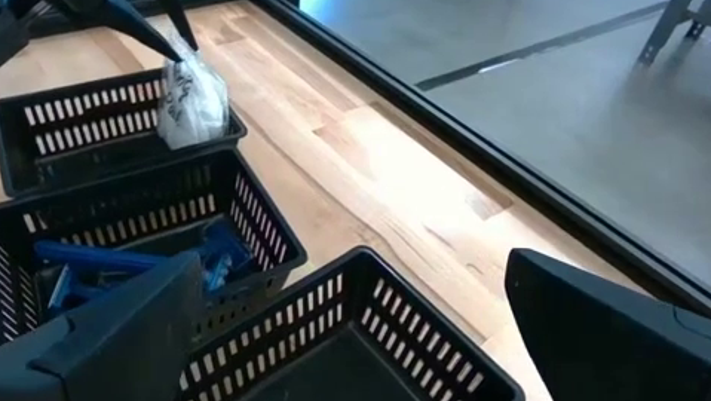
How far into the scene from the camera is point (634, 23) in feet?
9.962

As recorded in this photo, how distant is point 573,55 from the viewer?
260.2 cm

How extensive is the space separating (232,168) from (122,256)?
3.53 inches

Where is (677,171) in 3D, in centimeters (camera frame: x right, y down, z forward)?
(124.5, -11.3, 195.3)

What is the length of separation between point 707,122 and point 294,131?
2.458m

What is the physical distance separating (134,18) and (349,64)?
0.265 m

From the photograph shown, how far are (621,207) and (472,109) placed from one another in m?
0.693

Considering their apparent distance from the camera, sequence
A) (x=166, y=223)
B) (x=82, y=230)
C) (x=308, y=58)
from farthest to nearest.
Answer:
(x=308, y=58), (x=166, y=223), (x=82, y=230)

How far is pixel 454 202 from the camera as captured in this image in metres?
0.392

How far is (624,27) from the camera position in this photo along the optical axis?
2.962m

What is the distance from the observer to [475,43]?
8.451 feet

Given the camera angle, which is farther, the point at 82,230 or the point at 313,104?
the point at 313,104

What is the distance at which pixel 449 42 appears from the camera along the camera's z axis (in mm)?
2559

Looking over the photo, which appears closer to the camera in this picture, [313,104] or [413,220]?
[413,220]

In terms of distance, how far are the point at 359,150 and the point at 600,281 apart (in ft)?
1.127

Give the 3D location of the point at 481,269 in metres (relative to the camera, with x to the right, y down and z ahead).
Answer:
(0.087, 0.048, 0.346)

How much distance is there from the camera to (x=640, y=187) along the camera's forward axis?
6.060 feet

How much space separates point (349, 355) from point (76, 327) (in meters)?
0.226

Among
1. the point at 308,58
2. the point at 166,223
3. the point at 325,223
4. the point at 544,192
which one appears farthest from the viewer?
the point at 308,58

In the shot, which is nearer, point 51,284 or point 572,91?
point 51,284

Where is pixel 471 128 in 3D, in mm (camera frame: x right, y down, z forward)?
(102, -64, 439)

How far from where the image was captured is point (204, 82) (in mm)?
340

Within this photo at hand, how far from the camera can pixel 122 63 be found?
482mm
